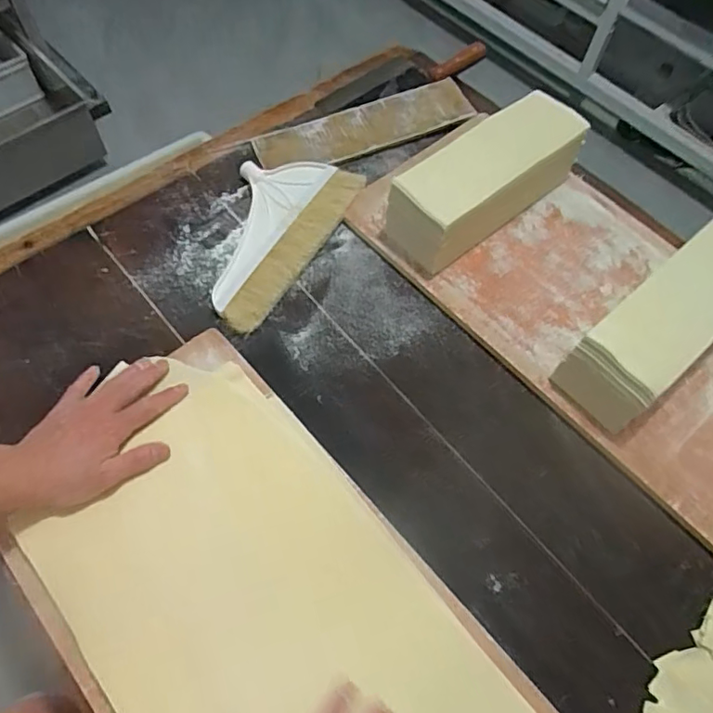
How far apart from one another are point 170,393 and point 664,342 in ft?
1.705

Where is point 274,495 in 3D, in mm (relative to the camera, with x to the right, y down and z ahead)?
(-88, 149, 599)

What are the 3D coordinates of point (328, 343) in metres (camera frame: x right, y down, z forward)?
(-0.034, -0.016, 0.673)

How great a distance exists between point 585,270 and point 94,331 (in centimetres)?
62.5

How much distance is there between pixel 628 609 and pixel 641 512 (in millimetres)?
98

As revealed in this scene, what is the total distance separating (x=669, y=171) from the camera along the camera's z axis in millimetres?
2072

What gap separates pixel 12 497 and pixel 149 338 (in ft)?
0.795

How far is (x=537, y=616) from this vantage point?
1.771ft

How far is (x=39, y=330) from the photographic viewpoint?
2.188 ft

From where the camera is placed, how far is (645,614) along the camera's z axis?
55.0cm

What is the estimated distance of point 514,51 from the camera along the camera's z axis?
2228 millimetres

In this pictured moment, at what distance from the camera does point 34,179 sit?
166.4 cm

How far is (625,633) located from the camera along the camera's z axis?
54.3 centimetres

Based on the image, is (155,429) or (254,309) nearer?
(155,429)

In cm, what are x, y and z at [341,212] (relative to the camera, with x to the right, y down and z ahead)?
(-2.1, -19.4, 75.0)

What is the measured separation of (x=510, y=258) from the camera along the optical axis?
735 millimetres

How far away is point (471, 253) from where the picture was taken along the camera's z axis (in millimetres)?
732

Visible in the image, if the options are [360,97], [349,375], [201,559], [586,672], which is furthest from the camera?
[360,97]

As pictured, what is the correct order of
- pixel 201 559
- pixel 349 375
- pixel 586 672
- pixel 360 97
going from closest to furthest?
1. pixel 586 672
2. pixel 201 559
3. pixel 349 375
4. pixel 360 97

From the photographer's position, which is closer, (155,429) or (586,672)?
(586,672)

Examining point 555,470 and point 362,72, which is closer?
point 555,470

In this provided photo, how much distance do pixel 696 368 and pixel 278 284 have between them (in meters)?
0.517

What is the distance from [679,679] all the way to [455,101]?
0.801 meters
